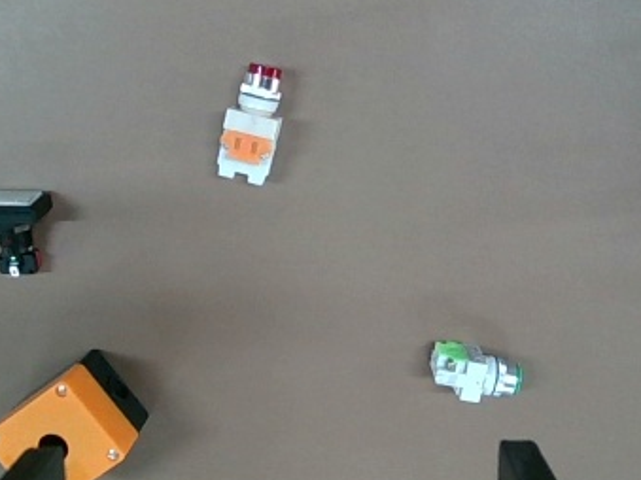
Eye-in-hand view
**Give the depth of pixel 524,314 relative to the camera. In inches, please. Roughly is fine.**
22

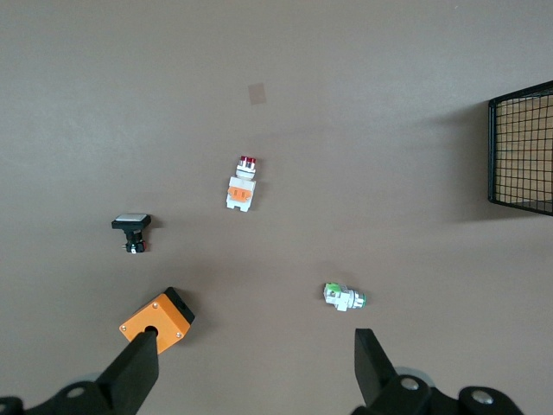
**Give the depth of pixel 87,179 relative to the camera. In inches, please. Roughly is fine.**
21

